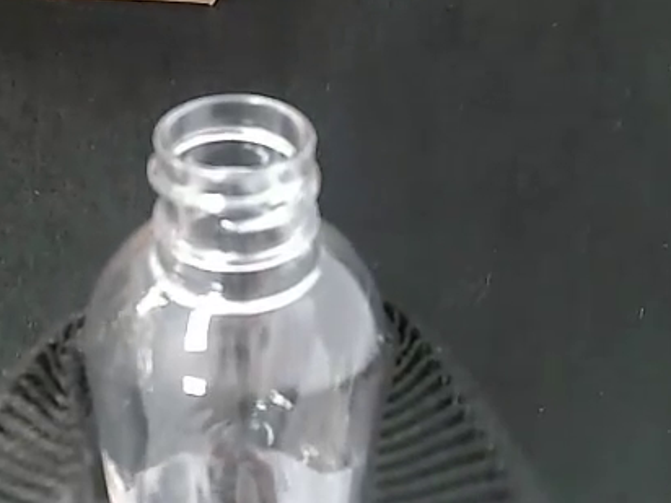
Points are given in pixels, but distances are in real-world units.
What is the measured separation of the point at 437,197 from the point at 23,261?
14.6 centimetres

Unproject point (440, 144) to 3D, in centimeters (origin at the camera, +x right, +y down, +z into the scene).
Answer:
(3.8, -3.9, 26.9)

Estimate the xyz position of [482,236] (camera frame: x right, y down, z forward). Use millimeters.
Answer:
(54, -5, 277)

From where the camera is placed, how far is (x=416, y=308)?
0.275 m

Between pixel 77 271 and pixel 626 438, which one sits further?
pixel 626 438

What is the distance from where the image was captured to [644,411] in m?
0.303

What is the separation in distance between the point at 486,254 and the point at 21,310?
0.543 ft

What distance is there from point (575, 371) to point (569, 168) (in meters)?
0.078

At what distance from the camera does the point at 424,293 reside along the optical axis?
0.902 ft

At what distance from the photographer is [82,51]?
23.5 centimetres

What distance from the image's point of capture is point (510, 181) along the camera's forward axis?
0.909ft

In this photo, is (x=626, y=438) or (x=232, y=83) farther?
(x=626, y=438)

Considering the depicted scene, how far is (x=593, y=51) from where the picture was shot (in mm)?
278

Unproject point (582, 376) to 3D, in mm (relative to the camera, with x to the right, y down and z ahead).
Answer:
(93, 48, 295)

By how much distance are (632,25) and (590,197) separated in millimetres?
65

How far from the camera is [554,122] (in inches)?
10.96

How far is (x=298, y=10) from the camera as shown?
0.250 meters

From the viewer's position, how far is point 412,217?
27.0 cm

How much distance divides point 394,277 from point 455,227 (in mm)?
29

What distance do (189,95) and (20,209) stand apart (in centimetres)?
6.8
